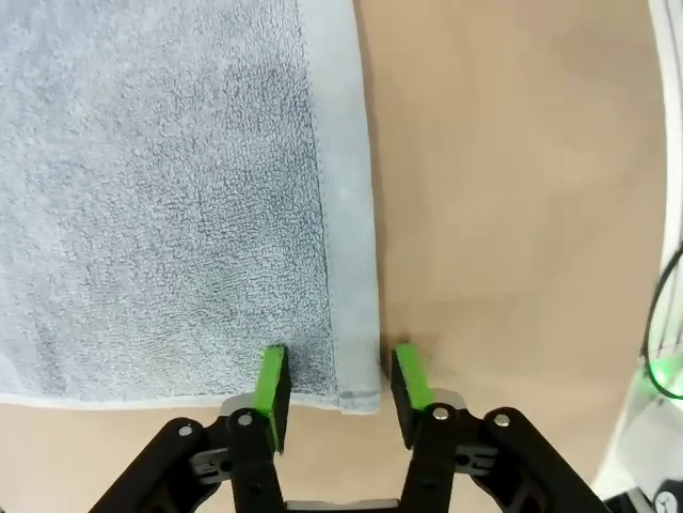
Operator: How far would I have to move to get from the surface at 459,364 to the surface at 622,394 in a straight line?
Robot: approx. 10.5 cm
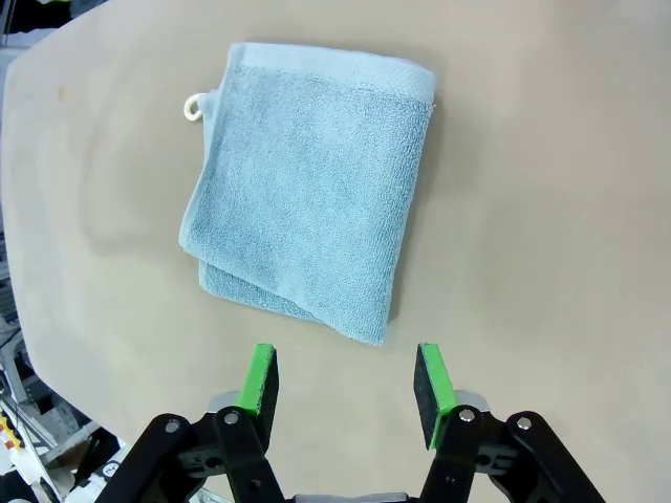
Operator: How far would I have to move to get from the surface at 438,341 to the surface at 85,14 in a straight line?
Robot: approx. 52.0 cm
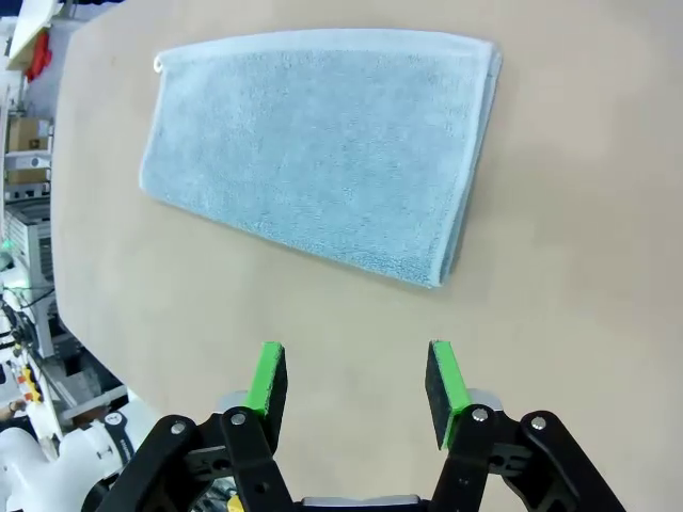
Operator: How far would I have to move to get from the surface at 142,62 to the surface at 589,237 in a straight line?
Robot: approx. 51.0 cm
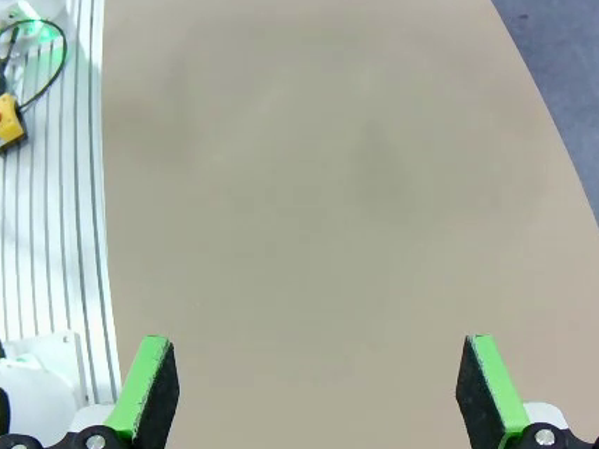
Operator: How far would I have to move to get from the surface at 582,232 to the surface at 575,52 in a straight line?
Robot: approx. 153.6 cm
